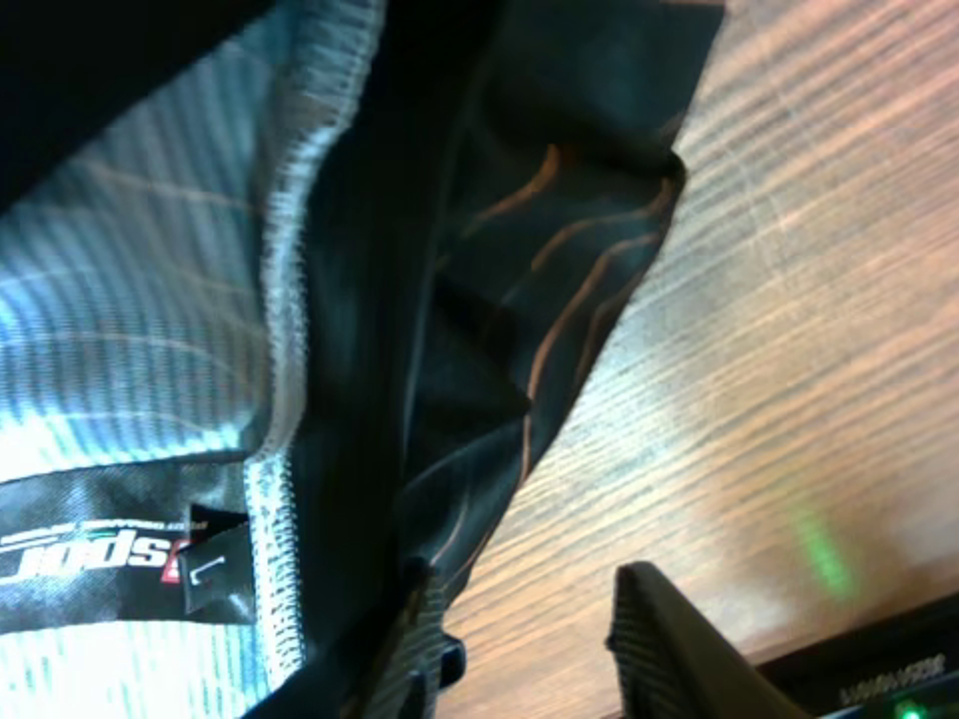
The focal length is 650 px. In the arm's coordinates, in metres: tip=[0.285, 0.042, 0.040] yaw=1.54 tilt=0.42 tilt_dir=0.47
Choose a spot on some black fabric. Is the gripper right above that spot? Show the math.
Black fabric: pixel (18, 70)
Going straight down, the gripper lands at: (491, 437)
Error right in the image: about -0.049 m
Error up in the image: about 0.064 m
Image right, in the arm's axes = (cos(yaw), sin(yaw)) = (cos(1.54), sin(1.54)) = (0.031, 1.000)
Image up, in the arm's axes = (-sin(yaw), cos(yaw)) = (-1.000, 0.031)
Move = error right * image right + error up * image up = -0.049 * (0.031, 1.000) + 0.064 * (-1.000, 0.031) = (-0.066, -0.047) m
Target = tip + move = (0.285, 0.042) + (-0.066, -0.047) = (0.219, -0.005) m
Length of the move = sqrt((-0.066)^2 + (-0.047)^2) = 0.081 m
Lined up (within 0.02 m)? 0.081 >= 0.02, so no
